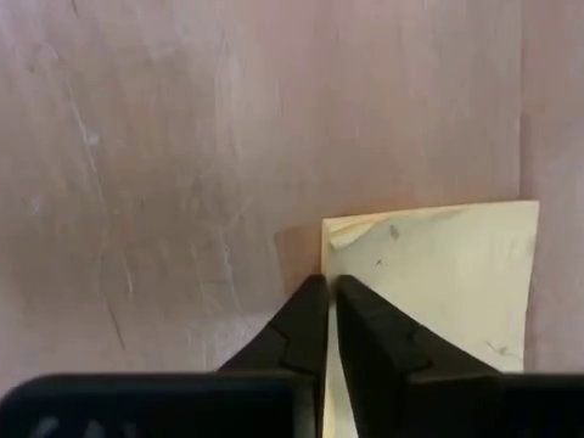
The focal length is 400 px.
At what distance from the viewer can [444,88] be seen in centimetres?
9.9

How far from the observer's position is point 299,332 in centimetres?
7.1

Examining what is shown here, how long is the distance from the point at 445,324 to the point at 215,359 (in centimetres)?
7.2

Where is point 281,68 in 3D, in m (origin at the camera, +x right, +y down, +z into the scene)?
(-0.002, -0.031, 0.082)

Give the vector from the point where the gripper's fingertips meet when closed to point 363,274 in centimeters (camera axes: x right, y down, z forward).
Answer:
(0.8, -0.5, -0.5)

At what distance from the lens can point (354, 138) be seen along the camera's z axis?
0.092 m

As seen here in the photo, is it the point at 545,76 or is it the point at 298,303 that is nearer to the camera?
the point at 298,303

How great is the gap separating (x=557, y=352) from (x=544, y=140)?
86mm

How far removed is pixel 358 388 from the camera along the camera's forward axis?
0.080 m

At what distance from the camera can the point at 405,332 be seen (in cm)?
7.0

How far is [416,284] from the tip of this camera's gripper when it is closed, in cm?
2.5

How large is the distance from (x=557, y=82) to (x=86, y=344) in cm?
14.1

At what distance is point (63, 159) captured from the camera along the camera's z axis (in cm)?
7.0

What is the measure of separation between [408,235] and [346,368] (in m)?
0.039

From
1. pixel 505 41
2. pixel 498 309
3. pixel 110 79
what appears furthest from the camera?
pixel 498 309

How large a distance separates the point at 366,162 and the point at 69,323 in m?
0.073

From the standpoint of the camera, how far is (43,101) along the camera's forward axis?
6.7 cm

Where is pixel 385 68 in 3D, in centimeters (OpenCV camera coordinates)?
(2.2, -3.5, 9.1)

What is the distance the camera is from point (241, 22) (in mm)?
76

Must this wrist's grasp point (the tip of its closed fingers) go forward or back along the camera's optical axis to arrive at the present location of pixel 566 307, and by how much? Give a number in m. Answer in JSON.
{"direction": "forward", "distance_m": 0.035}

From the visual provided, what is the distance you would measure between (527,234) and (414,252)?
0.151ft

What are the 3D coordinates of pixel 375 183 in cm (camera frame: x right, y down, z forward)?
(2.1, -0.9, 9.8)

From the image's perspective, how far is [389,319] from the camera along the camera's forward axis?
0.076 m

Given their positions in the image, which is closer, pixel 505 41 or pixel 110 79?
pixel 110 79

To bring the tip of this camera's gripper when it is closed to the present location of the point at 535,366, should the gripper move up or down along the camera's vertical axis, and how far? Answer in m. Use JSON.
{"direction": "down", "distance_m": 0.036}

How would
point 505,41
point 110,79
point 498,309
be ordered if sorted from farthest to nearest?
point 498,309
point 505,41
point 110,79

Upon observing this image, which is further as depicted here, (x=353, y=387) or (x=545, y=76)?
(x=545, y=76)
